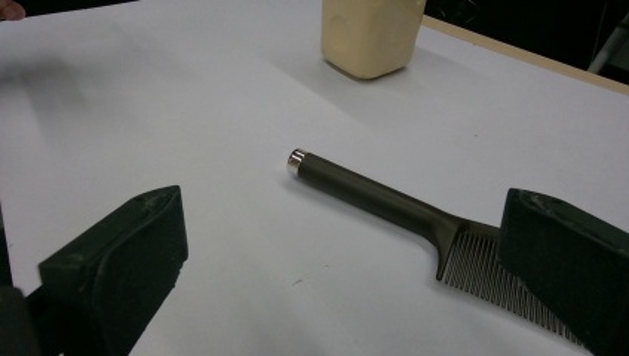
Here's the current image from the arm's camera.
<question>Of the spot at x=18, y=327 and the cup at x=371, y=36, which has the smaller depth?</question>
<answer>The spot at x=18, y=327.</answer>
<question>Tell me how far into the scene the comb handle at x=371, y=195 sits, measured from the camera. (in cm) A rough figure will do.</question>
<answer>20 cm.</answer>
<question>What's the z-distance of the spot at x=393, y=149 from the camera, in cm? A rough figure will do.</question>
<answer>26 cm.</answer>
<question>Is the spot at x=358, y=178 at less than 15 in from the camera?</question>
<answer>Yes.</answer>
